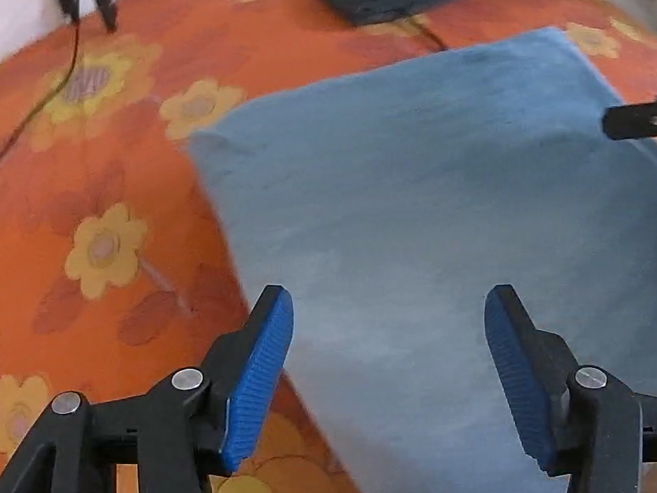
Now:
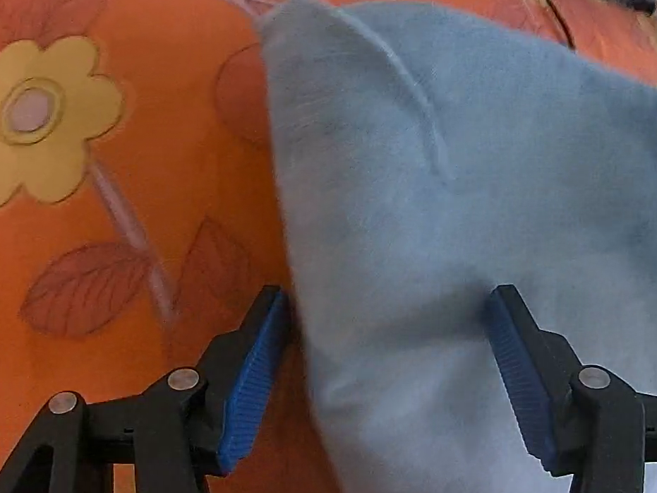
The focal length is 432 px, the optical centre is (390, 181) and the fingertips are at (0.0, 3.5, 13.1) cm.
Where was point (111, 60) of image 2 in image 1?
[136, 208]
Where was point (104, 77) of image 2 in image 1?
[135, 218]
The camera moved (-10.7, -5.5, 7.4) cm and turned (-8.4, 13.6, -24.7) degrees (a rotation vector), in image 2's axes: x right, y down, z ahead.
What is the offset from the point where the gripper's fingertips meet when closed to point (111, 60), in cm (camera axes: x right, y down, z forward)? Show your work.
In image 1: (136, 208)
Lens distortion: too large to triangulate
Depth ≈ 12.8 cm
Right of the camera ≈ -10.0 cm
Down from the camera ≈ -4.4 cm
Offset = (right, down, depth) - fingertips = (-10.0, -4.4, 12.8) - (0.0, 3.5, 13.1) = (-10.0, -7.9, -0.3) cm
If I closed now, would that point be between the fingertips? no
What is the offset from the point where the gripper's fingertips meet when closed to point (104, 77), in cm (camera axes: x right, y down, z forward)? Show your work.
In image 1: (135, 218)
Lens distortion: too large to triangulate
Depth ≈ 12.4 cm
Right of the camera ≈ -10.0 cm
Down from the camera ≈ -3.7 cm
Offset = (right, down, depth) - fingertips = (-10.0, -3.7, 12.4) - (0.0, 3.5, 13.1) = (-10.0, -7.2, -0.7) cm
If I closed now, would that point be between the fingertips? no
